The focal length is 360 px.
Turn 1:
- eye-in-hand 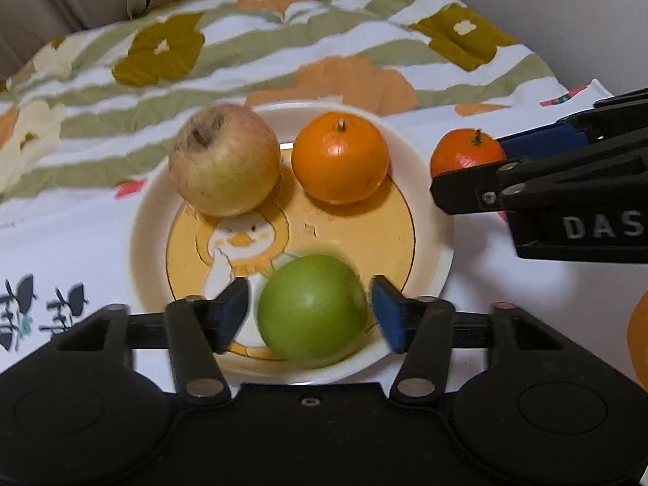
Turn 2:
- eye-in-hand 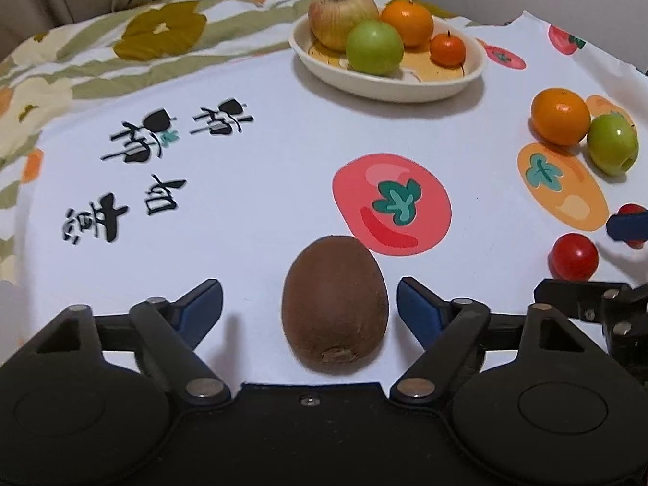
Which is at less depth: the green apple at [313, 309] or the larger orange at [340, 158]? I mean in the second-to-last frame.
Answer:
The green apple.
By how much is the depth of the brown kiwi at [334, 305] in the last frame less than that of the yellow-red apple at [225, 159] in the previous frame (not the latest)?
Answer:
1.9 inches.
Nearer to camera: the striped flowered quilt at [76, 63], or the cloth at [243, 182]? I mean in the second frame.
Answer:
The cloth.
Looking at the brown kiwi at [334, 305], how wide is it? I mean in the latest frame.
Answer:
~1.9 inches.
